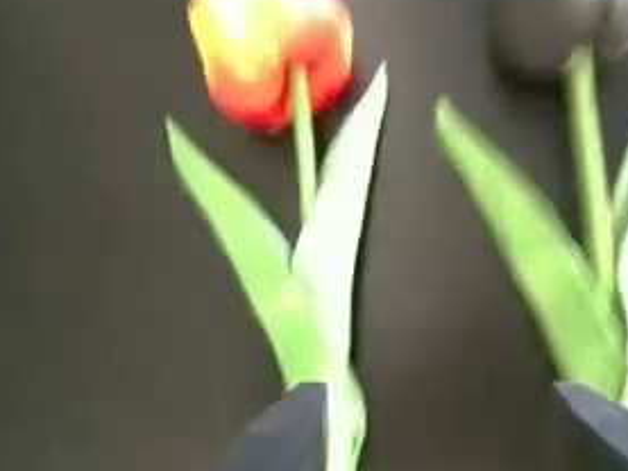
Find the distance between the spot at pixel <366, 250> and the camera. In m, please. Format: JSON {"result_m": 0.183}
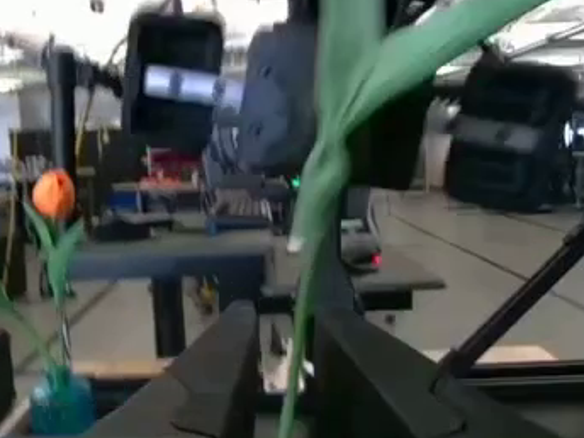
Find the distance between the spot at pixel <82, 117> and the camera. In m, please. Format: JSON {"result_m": 1.104}
